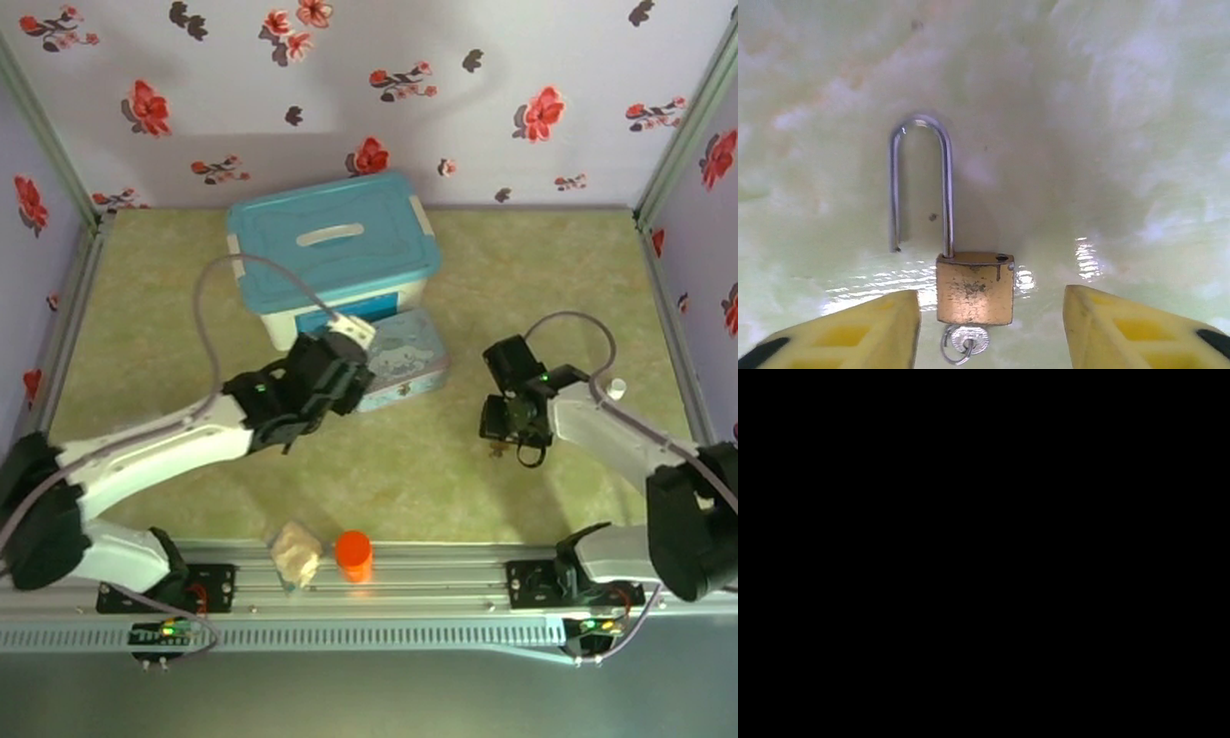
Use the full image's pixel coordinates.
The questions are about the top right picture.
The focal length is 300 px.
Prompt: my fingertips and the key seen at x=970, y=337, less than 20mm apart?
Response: No.

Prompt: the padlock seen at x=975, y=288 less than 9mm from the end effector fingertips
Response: No.

